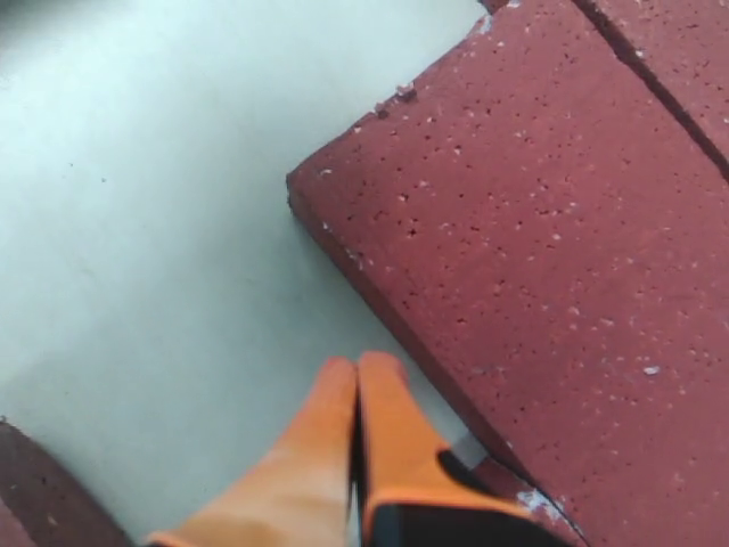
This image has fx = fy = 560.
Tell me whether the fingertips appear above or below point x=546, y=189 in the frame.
below
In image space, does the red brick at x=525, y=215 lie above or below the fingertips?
above
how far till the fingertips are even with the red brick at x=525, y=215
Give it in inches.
approximately 2.9 in
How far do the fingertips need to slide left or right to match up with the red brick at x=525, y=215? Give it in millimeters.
right: 55 mm
